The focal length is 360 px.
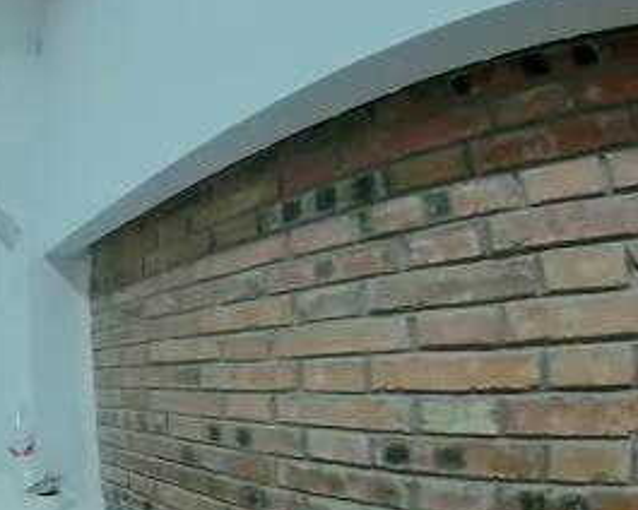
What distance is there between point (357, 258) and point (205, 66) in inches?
16.62

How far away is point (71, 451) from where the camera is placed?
759mm

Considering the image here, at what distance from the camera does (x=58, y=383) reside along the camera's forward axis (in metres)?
0.80

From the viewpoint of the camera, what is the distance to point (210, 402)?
0.68 metres

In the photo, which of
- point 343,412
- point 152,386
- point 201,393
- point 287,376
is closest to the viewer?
point 343,412

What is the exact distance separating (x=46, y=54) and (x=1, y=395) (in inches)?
49.18

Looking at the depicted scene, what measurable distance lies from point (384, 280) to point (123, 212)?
0.58m

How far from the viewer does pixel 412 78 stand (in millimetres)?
549

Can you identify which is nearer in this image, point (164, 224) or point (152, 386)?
point (152, 386)

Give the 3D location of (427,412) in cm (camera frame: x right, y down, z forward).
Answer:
(16.4, 21.1, 50.7)

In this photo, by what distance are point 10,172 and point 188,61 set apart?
75.7 cm

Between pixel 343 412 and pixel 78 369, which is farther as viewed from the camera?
pixel 78 369

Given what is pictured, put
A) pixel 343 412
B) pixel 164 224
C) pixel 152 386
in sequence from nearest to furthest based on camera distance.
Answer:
pixel 343 412 < pixel 152 386 < pixel 164 224

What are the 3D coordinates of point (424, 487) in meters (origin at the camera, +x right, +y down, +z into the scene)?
(0.174, 0.315, 0.479)

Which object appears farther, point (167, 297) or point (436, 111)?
point (167, 297)

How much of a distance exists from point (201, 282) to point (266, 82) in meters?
0.41

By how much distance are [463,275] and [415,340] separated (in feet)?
0.36

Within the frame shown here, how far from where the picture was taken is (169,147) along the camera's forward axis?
0.65 metres

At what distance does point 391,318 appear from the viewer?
56.5 centimetres

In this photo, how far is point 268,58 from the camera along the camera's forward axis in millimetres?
569

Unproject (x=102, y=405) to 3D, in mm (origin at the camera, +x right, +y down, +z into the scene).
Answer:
(-601, 413, 847)

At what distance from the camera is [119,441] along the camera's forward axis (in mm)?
786

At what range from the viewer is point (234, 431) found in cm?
63.6
